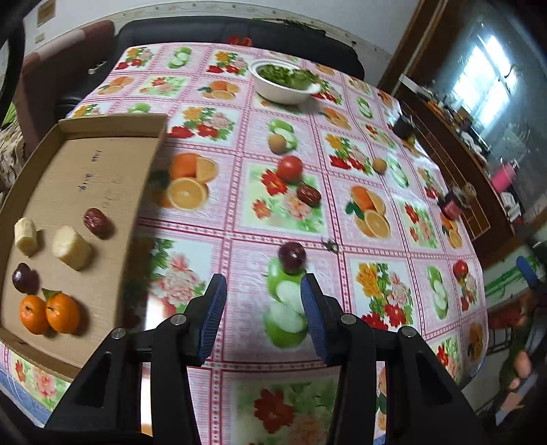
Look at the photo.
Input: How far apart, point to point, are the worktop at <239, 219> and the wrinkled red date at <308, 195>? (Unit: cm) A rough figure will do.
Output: 8
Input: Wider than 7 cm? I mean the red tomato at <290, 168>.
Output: No.
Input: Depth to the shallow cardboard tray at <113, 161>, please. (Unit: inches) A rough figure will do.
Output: 8
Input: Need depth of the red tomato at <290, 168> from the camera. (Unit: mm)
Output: 243
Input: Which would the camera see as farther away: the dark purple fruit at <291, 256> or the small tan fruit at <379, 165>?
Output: small tan fruit
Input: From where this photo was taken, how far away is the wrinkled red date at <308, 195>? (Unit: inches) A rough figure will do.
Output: 9
